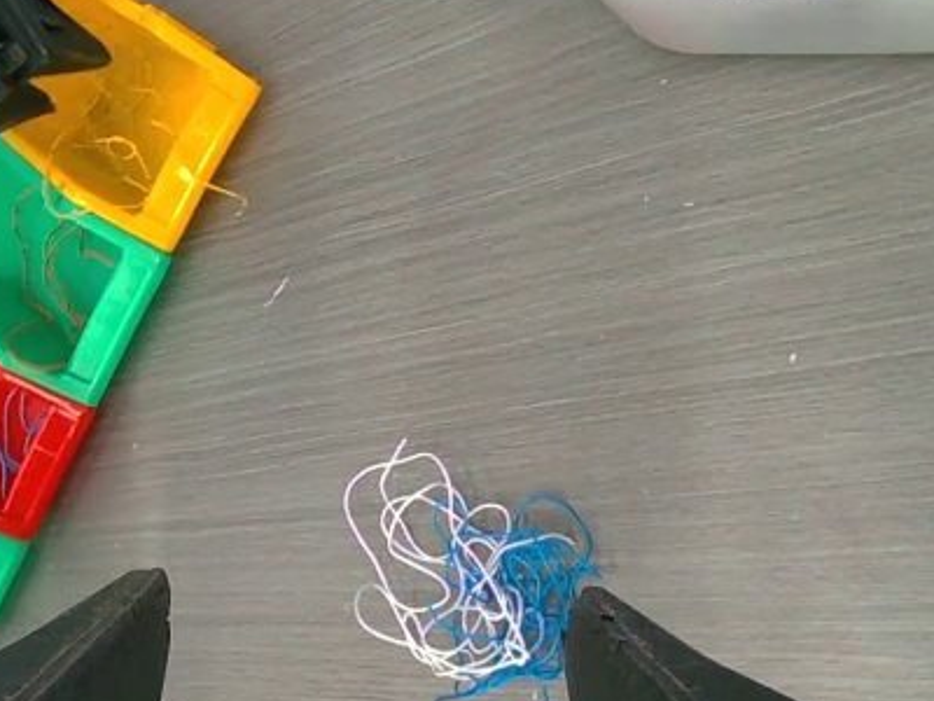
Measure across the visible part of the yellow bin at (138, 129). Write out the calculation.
Physical size ~ 12.1 cm
Opposite edges: (59, 187), (155, 10)
Apparent size = sqrt((155 - 59)**2 + (187 - 10)**2) = 201 px
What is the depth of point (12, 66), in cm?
48.1
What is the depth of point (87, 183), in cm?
58.0
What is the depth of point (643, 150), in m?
0.455
